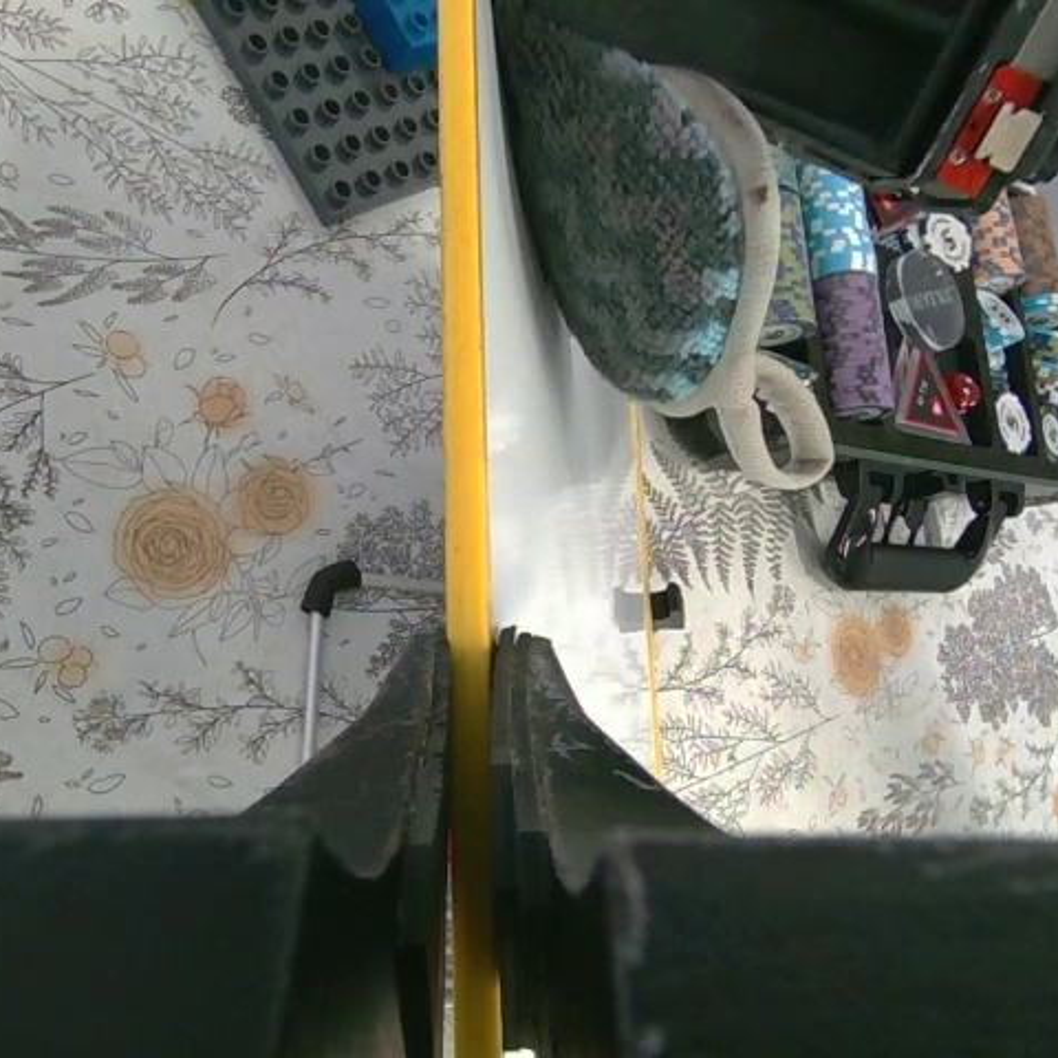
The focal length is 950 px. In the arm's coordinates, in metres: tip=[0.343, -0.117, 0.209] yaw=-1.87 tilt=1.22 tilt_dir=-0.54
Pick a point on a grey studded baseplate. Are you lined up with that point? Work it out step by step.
Grey studded baseplate: pixel (349, 111)
Spot straight below the gripper: (159, 735)
Offset right in the picture ≈ 0.047 m
Offset up in the picture ≈ 0.253 m
Picture right, in the arm's axes = (cos(yaw), sin(yaw)) = (cos(-1.87), sin(-1.87)) = (-0.295, -0.956)
Picture up, in the arm's axes = (-sin(yaw), cos(yaw)) = (0.956, -0.295)
Move = offset right × picture right + offset up × picture up = 0.047 × (-0.295, -0.956) + 0.253 × (0.956, -0.295) = (0.228, -0.120) m
New position = tip + move = (0.343, -0.117) + (0.228, -0.120) = (0.571, -0.237) m
Distance to move = √(0.228² + (-0.120)²) = 0.258 m
Lined up (within 0.02 m)? 0.258 ≥ 0.02, so no
